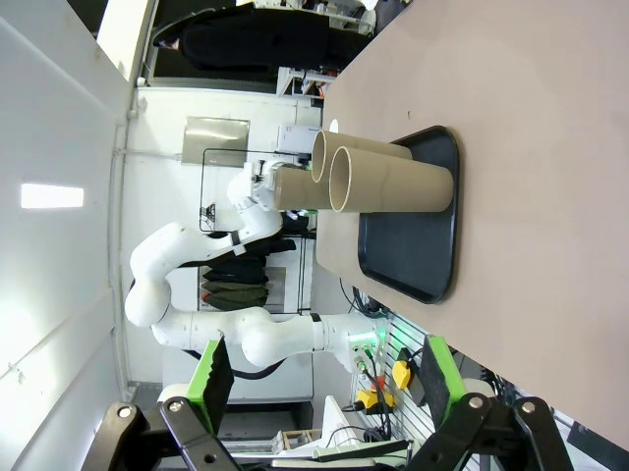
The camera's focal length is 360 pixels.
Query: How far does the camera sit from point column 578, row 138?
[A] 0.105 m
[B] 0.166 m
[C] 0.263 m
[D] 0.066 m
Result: C
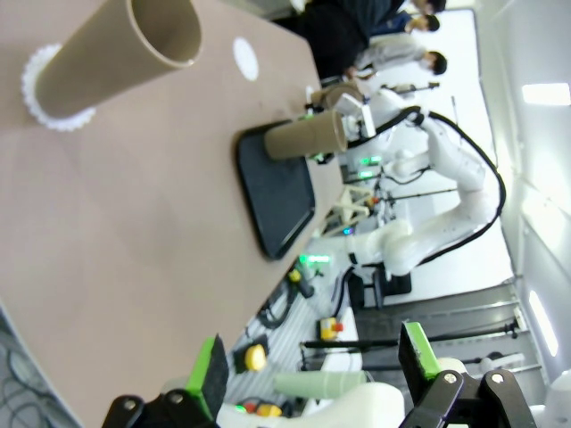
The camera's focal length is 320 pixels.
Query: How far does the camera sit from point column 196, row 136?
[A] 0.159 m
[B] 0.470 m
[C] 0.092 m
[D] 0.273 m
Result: B
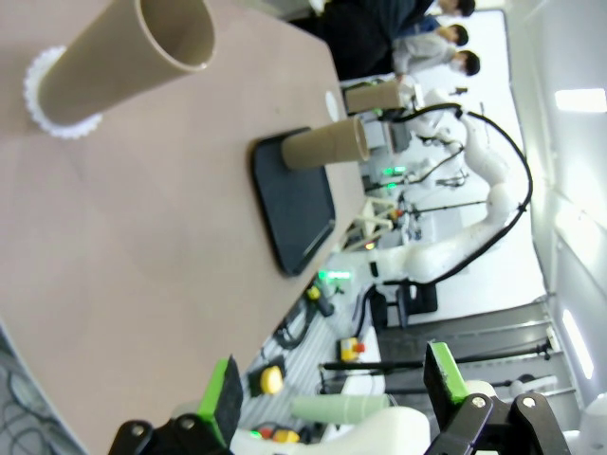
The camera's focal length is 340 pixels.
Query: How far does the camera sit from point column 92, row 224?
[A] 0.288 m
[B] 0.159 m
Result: A
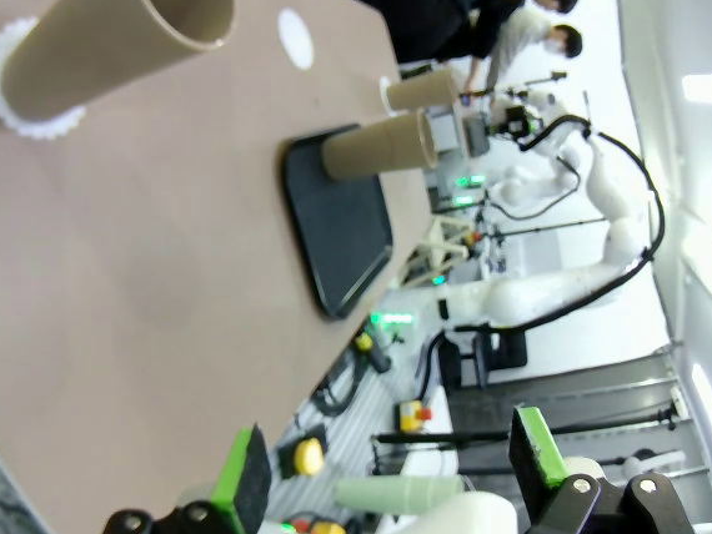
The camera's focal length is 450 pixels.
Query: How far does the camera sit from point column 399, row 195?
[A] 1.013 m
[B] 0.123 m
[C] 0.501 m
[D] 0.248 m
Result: A
